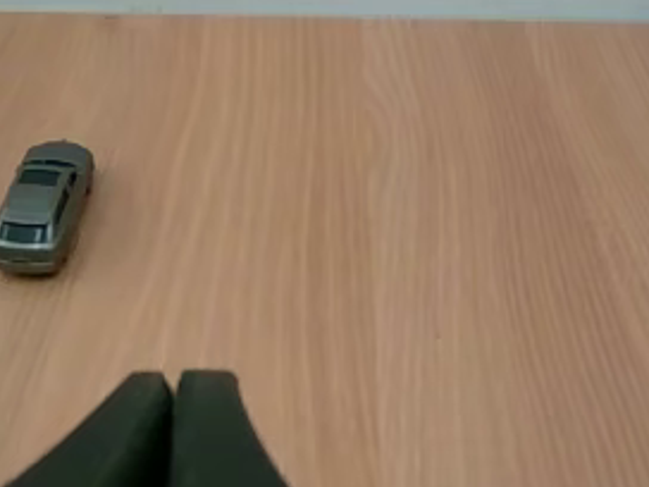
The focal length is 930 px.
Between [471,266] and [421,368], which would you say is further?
[471,266]

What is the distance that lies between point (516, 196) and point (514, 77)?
0.094 metres

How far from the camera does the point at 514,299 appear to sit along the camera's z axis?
32.0cm

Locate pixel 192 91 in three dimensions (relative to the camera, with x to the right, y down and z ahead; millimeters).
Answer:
(-61, -70, 419)

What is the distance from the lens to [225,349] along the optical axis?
0.298m

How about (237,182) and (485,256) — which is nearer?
(485,256)

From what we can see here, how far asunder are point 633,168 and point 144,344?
212mm

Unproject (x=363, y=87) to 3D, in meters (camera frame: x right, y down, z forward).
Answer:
(0.018, -0.073, 0.426)

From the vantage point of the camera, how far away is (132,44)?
45.2 cm

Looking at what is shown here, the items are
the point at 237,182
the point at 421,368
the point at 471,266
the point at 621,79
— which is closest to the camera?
the point at 421,368

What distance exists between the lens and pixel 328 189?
1.196 feet

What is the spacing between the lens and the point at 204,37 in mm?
460

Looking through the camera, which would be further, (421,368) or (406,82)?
(406,82)

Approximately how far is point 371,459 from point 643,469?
0.250 feet

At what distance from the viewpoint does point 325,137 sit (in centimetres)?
39.3

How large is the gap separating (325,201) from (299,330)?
7.0 cm

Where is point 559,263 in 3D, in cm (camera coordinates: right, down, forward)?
(8.3, 0.7, 33.5)

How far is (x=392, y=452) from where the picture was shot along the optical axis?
270 mm

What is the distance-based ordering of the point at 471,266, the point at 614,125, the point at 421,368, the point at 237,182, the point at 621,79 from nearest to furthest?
the point at 421,368 → the point at 471,266 → the point at 237,182 → the point at 614,125 → the point at 621,79

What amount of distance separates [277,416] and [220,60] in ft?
0.713

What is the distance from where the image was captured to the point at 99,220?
0.346 metres

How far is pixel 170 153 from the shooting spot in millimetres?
381

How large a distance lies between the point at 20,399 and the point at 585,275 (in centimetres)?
19.3
